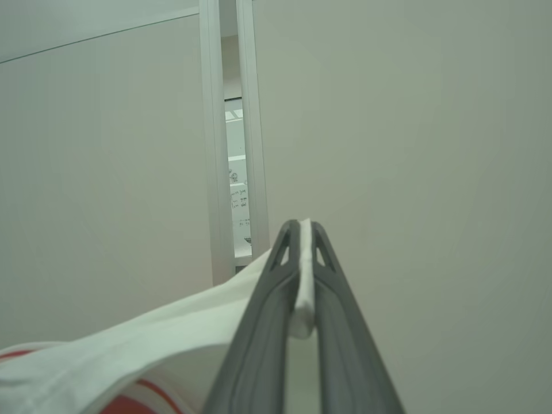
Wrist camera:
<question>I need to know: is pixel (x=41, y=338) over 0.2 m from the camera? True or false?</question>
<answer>True</answer>
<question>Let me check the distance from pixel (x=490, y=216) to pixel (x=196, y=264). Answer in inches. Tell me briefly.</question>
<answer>A string stretched from pixel (x=490, y=216) to pixel (x=196, y=264) would measure 19.2 in.</answer>
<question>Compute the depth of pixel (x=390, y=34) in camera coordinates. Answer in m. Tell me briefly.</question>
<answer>In camera coordinates, pixel (x=390, y=34) has a depth of 0.492 m.</answer>
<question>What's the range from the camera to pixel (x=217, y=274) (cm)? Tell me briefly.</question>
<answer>Along the camera's viewing axis, pixel (x=217, y=274) is 49.2 cm out.</answer>
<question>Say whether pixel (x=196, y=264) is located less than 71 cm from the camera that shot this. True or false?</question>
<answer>True</answer>
